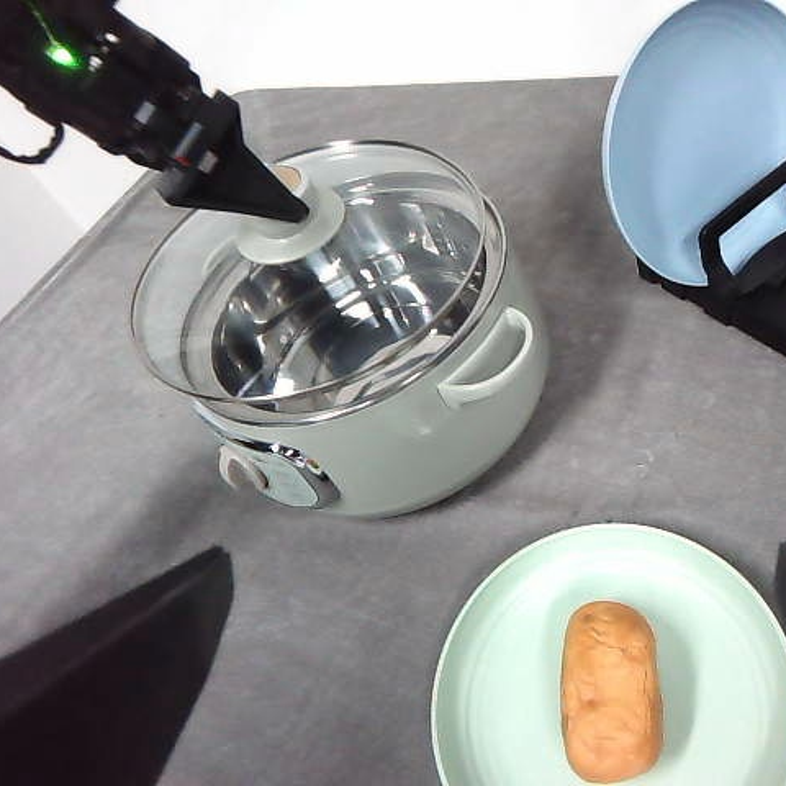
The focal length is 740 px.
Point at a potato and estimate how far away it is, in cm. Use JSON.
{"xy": [611, 686], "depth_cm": 37.3}
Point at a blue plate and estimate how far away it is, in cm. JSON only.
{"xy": [716, 99], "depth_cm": 54.1}
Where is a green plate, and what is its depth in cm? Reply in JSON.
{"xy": [731, 691], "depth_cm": 40.1}
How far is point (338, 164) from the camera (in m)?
0.554
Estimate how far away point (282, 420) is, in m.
0.445
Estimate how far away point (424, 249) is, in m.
0.573
